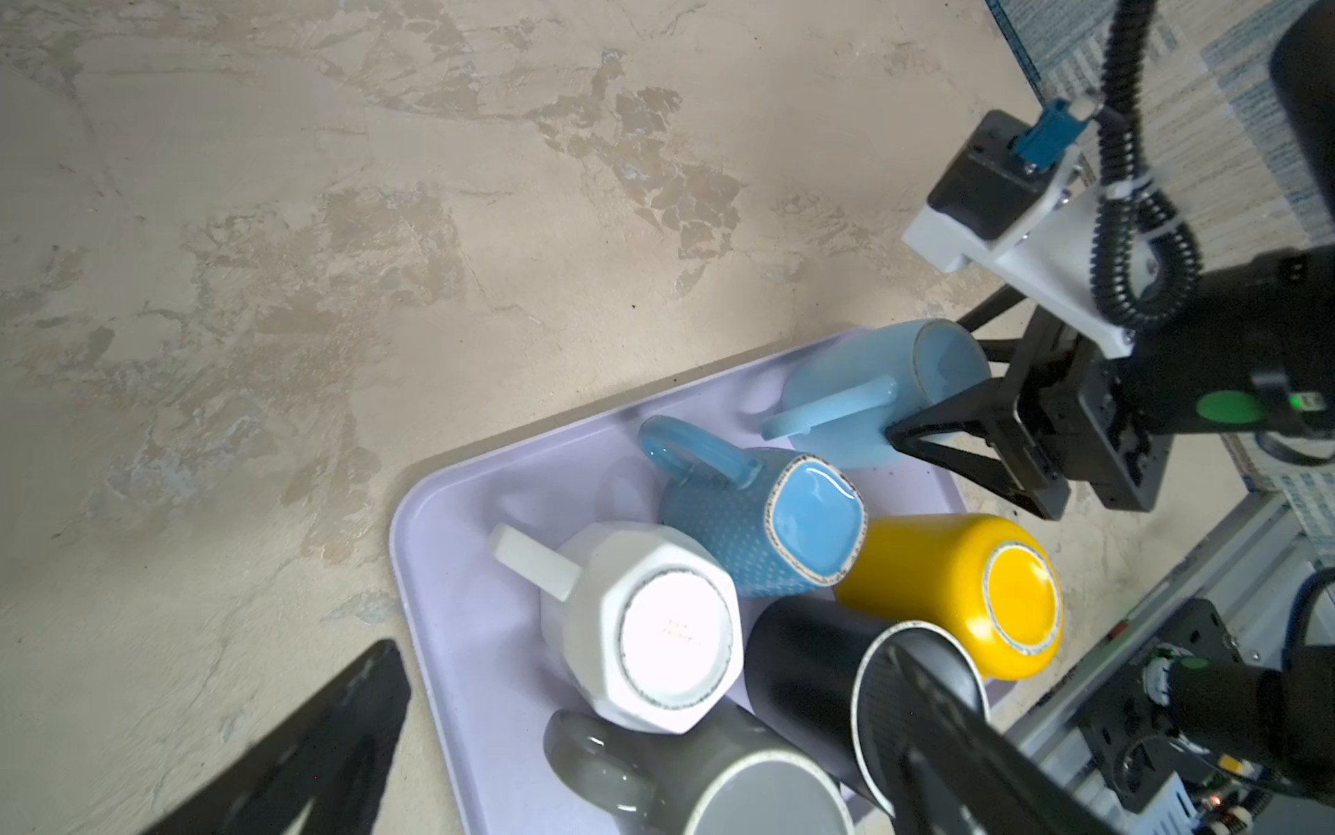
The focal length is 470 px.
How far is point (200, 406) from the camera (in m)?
0.24
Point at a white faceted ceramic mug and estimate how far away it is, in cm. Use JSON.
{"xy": [642, 621], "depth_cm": 16.8}
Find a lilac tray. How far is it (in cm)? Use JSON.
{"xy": [577, 476], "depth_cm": 28.5}
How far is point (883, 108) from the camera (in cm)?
45.5
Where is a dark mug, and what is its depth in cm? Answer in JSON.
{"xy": [813, 648], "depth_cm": 24.3}
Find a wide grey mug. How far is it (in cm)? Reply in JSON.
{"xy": [711, 781], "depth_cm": 16.3}
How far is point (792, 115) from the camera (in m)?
0.42
